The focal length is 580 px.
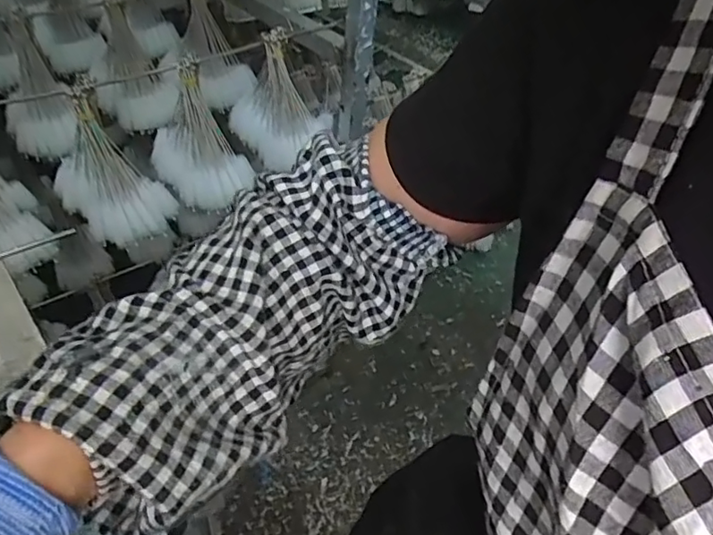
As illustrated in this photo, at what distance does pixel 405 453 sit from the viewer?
1.18m

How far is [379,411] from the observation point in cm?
123.9

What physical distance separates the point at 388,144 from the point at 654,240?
0.548 ft

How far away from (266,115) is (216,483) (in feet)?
2.43

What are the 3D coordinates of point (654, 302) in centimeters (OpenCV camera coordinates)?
(9.7, 1.2, 18.9)

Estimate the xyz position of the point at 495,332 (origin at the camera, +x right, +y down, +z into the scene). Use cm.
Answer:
(33.8, 15.8, 141.2)

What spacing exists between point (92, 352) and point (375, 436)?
3.320 feet

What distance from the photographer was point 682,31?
19.6 centimetres

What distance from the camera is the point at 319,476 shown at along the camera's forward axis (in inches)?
44.19

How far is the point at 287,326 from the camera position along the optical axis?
0.32 meters

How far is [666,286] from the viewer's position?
0.19 m

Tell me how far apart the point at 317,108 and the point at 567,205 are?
1417 mm

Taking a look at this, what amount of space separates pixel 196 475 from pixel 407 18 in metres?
2.72

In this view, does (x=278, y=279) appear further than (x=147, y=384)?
Yes

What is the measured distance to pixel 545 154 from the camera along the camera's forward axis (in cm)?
24.7

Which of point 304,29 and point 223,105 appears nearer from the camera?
point 304,29

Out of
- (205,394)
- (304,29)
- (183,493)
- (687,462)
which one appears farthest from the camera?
(304,29)

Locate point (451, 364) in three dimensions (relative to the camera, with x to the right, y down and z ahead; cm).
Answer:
(21.8, 22.4, 133.5)

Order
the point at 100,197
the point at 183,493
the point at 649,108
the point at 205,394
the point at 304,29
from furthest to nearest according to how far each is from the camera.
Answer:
the point at 304,29, the point at 100,197, the point at 205,394, the point at 183,493, the point at 649,108

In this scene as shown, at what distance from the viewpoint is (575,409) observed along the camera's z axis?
0.688ft

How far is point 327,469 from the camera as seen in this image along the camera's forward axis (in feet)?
3.73

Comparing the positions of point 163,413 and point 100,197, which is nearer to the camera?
point 163,413

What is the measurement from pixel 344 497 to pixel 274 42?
807mm
